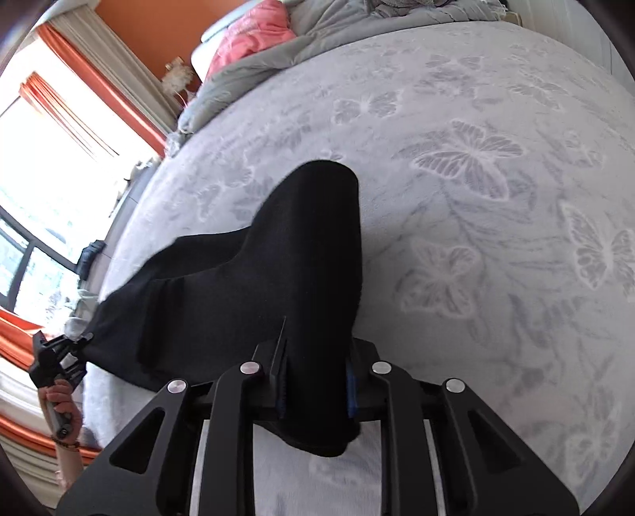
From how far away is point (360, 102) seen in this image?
353mm

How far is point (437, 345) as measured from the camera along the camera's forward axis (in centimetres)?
14.7

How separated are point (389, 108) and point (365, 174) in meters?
0.153

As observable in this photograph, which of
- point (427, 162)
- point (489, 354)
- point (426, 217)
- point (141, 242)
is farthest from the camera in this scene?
point (141, 242)

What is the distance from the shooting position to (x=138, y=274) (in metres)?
0.343

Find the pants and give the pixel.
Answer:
(278, 274)

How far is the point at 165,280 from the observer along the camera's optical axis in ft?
0.924

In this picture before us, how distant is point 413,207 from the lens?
209 mm

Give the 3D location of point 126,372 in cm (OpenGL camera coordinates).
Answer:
(-28.8, -17.4, -25.4)

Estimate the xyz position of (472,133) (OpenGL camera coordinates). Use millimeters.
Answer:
(185, 147, -218)

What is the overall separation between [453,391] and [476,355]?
9.9 centimetres

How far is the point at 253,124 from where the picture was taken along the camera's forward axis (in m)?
0.518

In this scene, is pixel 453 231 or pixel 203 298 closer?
pixel 453 231

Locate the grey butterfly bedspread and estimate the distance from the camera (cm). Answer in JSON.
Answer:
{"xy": [496, 199], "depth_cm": 17.2}

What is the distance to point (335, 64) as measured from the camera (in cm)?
54.6

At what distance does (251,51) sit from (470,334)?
1.201 m

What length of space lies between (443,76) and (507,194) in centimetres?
30.5

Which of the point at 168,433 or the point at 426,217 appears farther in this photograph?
the point at 426,217

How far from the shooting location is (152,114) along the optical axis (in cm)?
137.4
